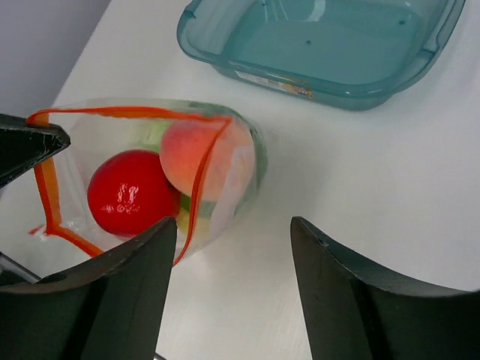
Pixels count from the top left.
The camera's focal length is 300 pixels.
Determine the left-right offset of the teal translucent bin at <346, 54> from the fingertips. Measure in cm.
Right 16.3 cm

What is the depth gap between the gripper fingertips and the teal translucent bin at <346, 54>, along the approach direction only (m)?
0.344 m

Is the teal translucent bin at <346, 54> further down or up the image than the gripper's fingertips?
Up

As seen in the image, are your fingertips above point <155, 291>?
Yes

